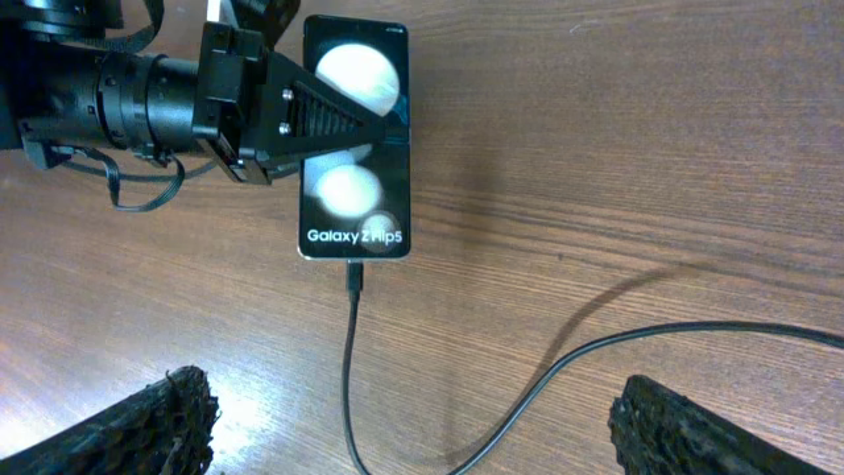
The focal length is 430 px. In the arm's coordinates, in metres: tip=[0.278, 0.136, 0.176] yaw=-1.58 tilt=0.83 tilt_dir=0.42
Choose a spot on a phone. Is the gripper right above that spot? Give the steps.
Phone: at (356, 178)
Going straight down, the gripper lands at: (548, 381)
Gap right in the image ≈ -0.099 m
Gap up in the image ≈ 0.123 m
Image right, in the arm's axes = (cos(yaw), sin(yaw)) = (cos(-1.58), sin(-1.58)) = (-0.009, -1.000)
Image up, in the arm's axes = (-sin(yaw), cos(yaw)) = (1.000, -0.009)
Move = gap right · image right + gap up · image up = -0.099 · (-0.009, -1.000) + 0.123 · (1.000, -0.009) = (0.124, 0.098) m
New position = tip + move = (0.278, 0.136) + (0.124, 0.098) = (0.402, 0.234) m
Length of the move = √(0.124² + 0.098²) = 0.158 m
Lined up (within 0.02 m)? 0.158 ≥ 0.02, so no
